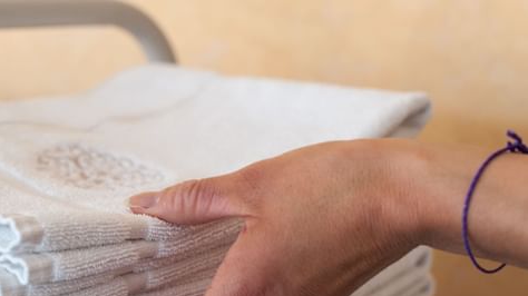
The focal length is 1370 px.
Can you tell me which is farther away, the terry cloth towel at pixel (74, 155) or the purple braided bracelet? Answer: the terry cloth towel
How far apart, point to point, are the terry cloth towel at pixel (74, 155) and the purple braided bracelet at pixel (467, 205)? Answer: approx. 231 mm
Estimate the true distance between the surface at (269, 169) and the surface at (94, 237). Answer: approx. 87 mm
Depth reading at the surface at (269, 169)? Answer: approx. 618 mm
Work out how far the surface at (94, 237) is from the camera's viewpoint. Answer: approx. 596 mm
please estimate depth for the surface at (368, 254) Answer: approx. 611 mm
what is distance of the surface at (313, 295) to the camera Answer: approx. 607 mm
